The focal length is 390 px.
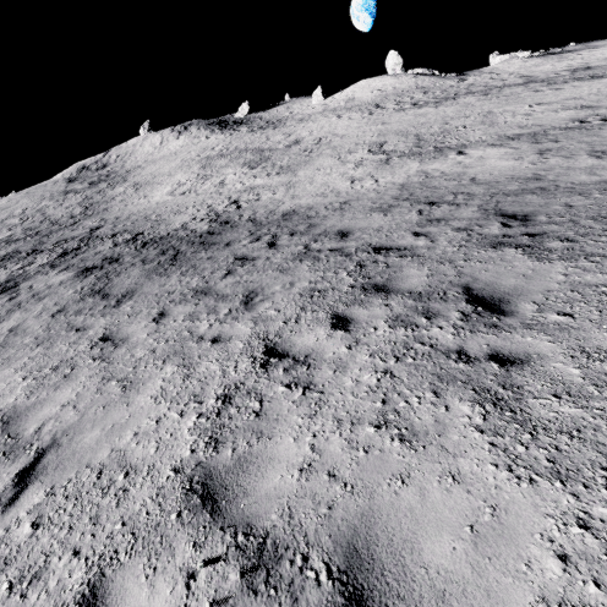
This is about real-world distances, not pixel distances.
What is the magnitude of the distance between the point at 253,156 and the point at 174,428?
123ft

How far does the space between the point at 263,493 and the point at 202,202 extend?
24.6 meters

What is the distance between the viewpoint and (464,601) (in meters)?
2.14

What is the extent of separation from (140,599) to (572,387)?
12.4 feet

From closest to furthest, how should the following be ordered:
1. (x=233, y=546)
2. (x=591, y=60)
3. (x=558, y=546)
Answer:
(x=558, y=546) < (x=233, y=546) < (x=591, y=60)

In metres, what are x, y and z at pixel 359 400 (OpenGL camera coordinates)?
(0.57, -0.99, -3.94)

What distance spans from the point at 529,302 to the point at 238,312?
15.1 ft

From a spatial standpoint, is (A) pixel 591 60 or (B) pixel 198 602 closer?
(B) pixel 198 602

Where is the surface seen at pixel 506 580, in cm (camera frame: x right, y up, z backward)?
(116, -159, -217)

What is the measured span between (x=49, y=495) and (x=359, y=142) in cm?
2883

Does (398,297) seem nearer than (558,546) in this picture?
No

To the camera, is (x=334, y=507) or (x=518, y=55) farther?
(x=518, y=55)

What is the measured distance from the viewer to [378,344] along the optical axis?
4.83m

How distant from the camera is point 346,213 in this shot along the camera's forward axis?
13.0m

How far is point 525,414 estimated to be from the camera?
321 centimetres

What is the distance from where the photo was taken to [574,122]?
1720 centimetres

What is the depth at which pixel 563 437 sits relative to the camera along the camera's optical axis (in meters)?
2.91

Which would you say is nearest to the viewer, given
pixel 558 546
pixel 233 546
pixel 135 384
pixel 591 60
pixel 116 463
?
pixel 558 546

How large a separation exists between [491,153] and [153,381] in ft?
53.2

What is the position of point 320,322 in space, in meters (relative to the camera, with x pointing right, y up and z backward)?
(0.25, -0.29, -5.82)

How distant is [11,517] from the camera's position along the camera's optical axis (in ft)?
12.7

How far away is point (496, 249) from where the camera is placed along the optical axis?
6.73 meters

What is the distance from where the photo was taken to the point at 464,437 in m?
3.16
